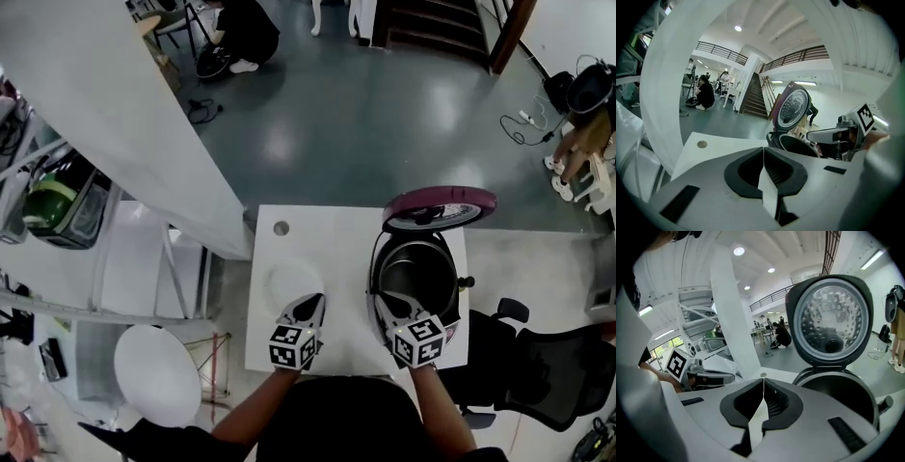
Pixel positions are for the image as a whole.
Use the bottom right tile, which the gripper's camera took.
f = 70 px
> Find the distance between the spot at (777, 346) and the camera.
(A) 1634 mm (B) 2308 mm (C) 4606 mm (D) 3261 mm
(B) 2308 mm
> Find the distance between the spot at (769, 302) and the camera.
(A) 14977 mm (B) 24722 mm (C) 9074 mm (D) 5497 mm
(D) 5497 mm
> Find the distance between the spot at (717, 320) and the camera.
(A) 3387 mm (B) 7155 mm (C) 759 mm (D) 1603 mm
(C) 759 mm
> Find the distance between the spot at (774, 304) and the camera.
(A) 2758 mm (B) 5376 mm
(B) 5376 mm
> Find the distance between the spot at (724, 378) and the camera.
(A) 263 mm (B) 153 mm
(B) 153 mm
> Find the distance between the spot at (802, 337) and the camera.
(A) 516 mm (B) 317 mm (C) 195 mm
(C) 195 mm
